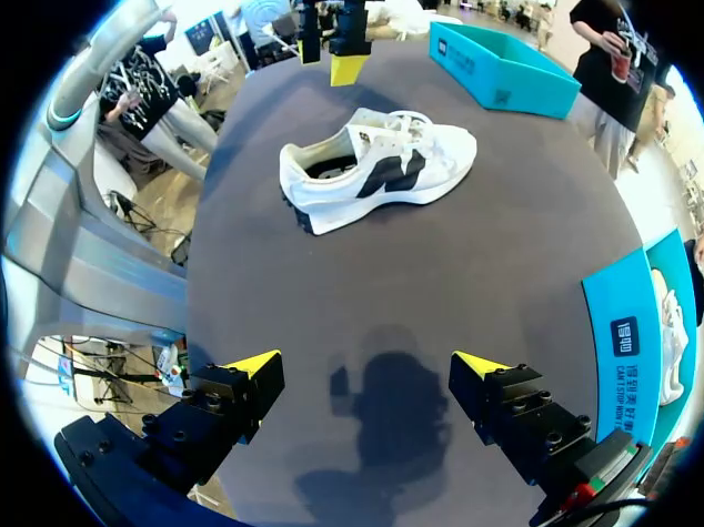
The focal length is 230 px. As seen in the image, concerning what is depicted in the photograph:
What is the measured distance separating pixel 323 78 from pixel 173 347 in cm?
112.8

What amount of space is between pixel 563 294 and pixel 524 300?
79mm

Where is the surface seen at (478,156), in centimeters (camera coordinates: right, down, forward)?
(21.3, -18.7, 33.0)

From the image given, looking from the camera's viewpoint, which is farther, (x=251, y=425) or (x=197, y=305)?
(x=197, y=305)

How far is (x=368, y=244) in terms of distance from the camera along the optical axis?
30.7 cm

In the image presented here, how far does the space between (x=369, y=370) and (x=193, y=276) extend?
1.075 ft

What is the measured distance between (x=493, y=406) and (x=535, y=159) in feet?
1.54

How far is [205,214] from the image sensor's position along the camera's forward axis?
385 millimetres

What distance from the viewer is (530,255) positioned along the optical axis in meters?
0.26

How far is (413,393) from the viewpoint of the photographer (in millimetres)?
235

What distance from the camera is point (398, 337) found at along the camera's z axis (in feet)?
0.85

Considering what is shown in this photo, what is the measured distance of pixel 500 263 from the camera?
0.877ft

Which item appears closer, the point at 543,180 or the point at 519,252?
the point at 519,252

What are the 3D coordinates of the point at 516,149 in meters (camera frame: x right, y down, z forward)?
(0.311, -0.225, 0.327)

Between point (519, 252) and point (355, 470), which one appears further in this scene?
point (519, 252)

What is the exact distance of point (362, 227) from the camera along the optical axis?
31.6cm

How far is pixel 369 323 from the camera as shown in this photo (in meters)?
0.27

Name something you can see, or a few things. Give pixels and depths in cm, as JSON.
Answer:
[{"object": "white shoe", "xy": [380, 164], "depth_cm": 24.8}]
